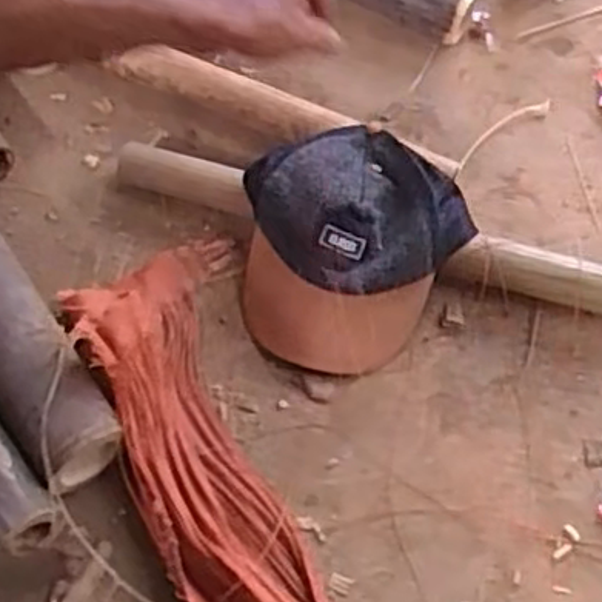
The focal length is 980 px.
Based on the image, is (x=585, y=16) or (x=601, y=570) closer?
(x=601, y=570)

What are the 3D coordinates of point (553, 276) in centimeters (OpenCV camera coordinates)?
(22.4, -2.2, 86.1)

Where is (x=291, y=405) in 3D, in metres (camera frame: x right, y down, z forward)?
(-0.008, 0.090, 0.861)

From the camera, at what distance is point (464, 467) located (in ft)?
2.726

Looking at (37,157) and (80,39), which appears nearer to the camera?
(80,39)

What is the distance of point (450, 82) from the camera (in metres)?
1.019

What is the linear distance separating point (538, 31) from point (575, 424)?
0.449 m

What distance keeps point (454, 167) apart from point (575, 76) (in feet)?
0.690

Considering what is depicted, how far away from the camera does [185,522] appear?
0.790m

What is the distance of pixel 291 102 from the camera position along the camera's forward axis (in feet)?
3.114

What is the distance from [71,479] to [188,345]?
156 mm

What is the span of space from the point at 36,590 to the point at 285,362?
27.0 centimetres

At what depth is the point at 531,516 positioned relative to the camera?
31.83 inches

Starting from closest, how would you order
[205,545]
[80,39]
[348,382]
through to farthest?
[80,39] < [205,545] < [348,382]

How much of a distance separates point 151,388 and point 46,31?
38.0cm

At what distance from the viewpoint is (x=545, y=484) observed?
2.693 ft

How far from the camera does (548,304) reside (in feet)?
2.921

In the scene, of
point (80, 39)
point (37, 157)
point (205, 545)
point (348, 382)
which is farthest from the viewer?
point (37, 157)

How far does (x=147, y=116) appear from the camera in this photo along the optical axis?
3.288 ft

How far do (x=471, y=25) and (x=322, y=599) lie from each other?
2.025 ft

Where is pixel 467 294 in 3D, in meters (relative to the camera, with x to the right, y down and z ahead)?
(0.154, -0.006, 0.902)

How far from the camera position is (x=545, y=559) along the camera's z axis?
0.792m
